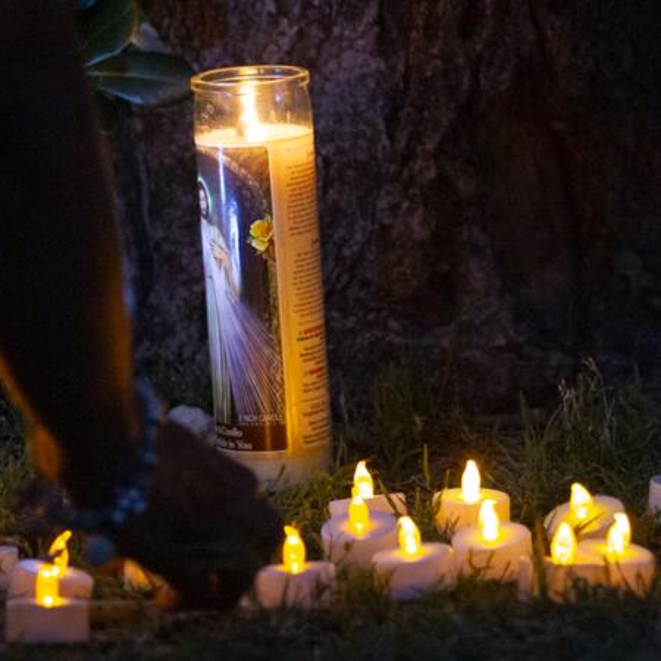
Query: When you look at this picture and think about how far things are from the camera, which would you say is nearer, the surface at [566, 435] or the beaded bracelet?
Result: The beaded bracelet is closer.
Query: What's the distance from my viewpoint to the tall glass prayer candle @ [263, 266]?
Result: 4.9 feet.
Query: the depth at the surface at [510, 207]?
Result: 5.5 feet.
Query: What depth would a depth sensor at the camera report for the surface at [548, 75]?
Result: The surface at [548, 75] sits about 5.4 feet away.
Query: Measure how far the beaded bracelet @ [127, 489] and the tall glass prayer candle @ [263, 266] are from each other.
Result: Estimated: 1.0 feet.
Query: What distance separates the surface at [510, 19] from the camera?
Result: It's 5.4 feet away.
